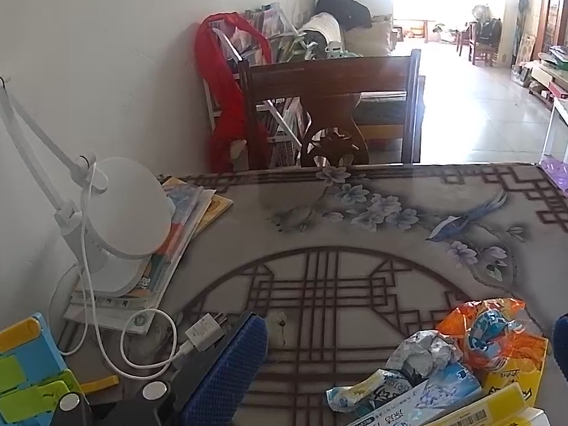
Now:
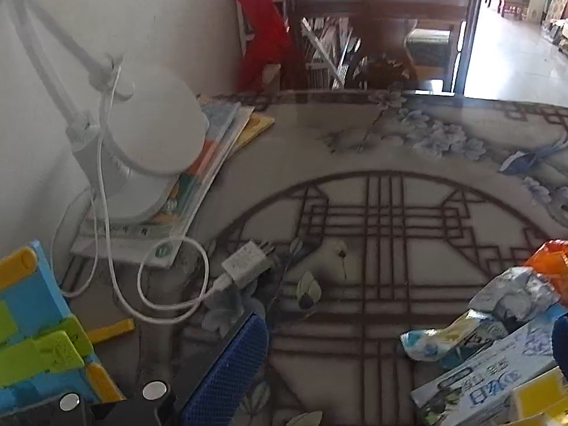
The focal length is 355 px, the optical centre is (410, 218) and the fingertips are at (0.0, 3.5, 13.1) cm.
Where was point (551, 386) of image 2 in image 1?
out of view
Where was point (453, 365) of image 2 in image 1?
[361, 415]
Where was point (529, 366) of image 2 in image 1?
[418, 417]
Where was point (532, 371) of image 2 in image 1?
[419, 421]
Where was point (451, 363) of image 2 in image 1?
[362, 413]
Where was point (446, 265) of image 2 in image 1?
[370, 330]
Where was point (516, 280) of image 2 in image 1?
[421, 342]
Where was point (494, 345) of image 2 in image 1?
[396, 399]
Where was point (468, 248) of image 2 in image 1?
[391, 313]
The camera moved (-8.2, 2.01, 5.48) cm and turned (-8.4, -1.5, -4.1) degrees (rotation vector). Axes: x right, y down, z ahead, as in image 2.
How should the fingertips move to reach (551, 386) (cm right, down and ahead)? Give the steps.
Match in image 1: out of view, so can't triangulate
Depth ≈ 21.4 cm
Right of the camera ≈ 9.8 cm
Down from the camera ≈ 11.7 cm
Offset = (right, down, depth) - fingertips = (9.8, 11.7, 21.4) - (0.0, 3.5, 13.1) = (9.8, 8.2, 8.3) cm
Between the fingers? no
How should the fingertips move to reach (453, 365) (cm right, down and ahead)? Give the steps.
Match in image 1: (361, 415)
Lens distortion: too large to triangulate
Depth ≈ 26.8 cm
Right of the camera ≈ 3.4 cm
Down from the camera ≈ 11.8 cm
Offset = (right, down, depth) - fingertips = (3.4, 11.8, 26.8) - (0.0, 3.5, 13.1) = (3.4, 8.3, 13.7) cm
Between the fingers? no
